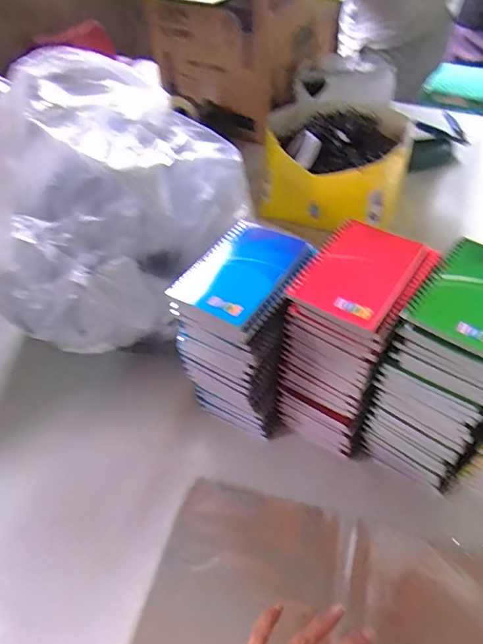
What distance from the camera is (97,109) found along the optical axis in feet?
1.949

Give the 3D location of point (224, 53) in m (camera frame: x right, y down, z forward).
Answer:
(-0.032, -0.517, 0.913)

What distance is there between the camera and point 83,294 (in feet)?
1.676

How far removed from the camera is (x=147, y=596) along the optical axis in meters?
0.441

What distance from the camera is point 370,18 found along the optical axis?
125.0 cm

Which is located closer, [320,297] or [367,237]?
[320,297]

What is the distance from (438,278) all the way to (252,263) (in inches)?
6.62

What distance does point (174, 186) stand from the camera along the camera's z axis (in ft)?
1.860

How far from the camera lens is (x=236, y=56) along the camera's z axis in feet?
2.951

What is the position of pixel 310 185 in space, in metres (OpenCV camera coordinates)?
(0.106, -0.209, 0.725)

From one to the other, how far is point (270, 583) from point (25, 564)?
0.789 ft

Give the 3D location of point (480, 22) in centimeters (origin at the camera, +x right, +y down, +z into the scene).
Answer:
(89.1, -111.6, 176.2)

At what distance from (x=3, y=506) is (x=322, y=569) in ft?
1.110

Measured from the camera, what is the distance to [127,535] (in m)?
0.480

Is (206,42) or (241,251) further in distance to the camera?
(206,42)

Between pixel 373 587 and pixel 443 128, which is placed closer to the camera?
pixel 373 587

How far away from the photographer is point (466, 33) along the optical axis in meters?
1.798

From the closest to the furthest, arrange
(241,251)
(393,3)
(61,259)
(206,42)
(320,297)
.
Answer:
(320,297), (241,251), (61,259), (206,42), (393,3)

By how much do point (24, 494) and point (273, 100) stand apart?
80.3cm

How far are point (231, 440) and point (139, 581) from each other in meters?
0.168

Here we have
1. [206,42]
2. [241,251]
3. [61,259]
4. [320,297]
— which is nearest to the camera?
[320,297]

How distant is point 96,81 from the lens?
0.566 meters

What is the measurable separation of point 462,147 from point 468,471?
68.4 cm
